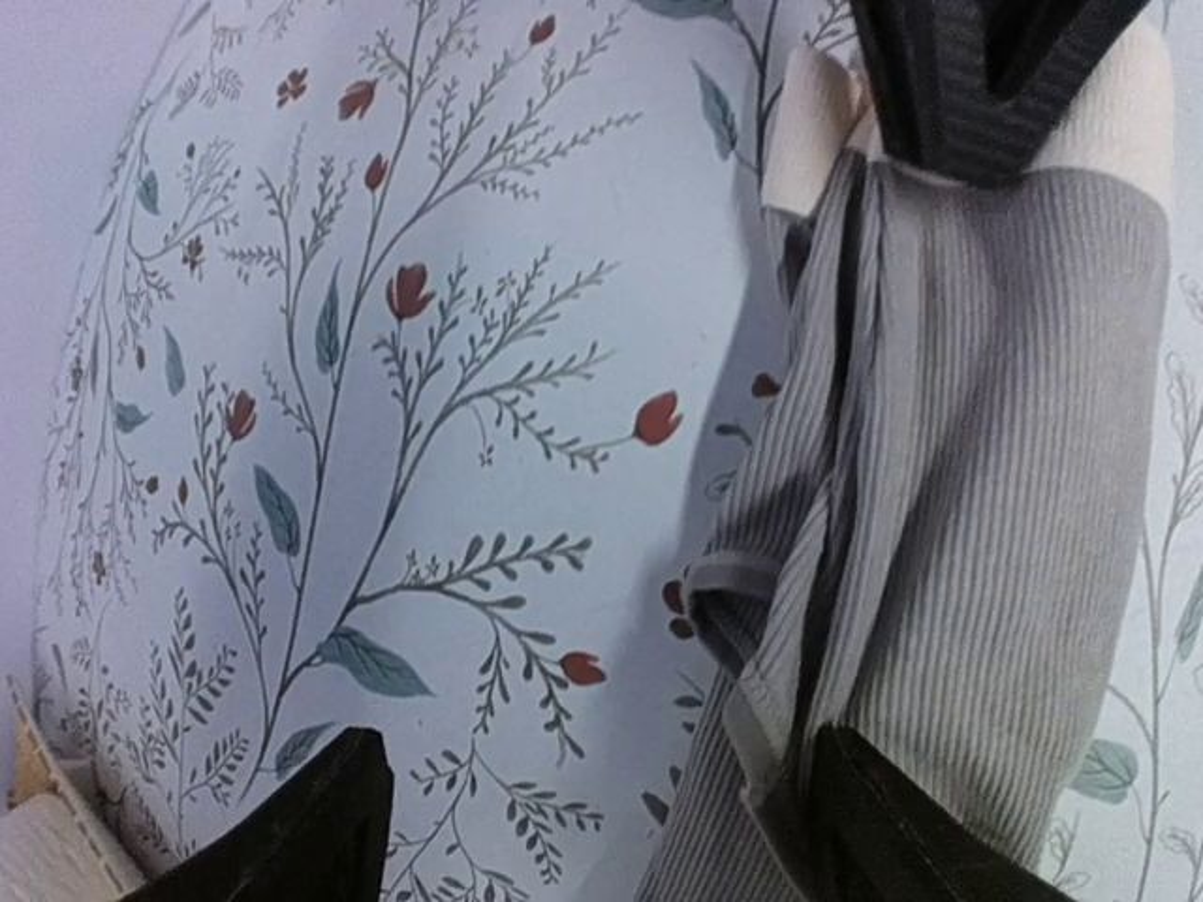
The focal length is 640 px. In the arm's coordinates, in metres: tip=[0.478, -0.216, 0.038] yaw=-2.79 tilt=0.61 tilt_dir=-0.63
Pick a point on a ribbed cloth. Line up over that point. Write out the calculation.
Ribbed cloth: pixel (912, 577)
Spot straight below the gripper: (662, 694)
Error right in the image ≈ 0.047 m
Error up in the image ≈ 0.031 m
Image right, in the arm's axes = (cos(yaw), sin(yaw)) = (cos(-2.79), sin(-2.79)) = (-0.939, -0.344)
Image up, in the arm's axes = (-sin(yaw), cos(yaw)) = (0.344, -0.939)
Move = error right × image right + error up × image up = 0.047 × (-0.939, -0.344) + 0.031 × (0.344, -0.939) = (-0.033, -0.045) m
Goal = tip + move = (0.478, -0.216) + (-0.033, -0.045) = (0.445, -0.261) m
Distance to move = √((-0.033)² + (-0.045)²) = 0.056 m
Lined up already (within 0.02 m)? 0.056 ≥ 0.02, so no
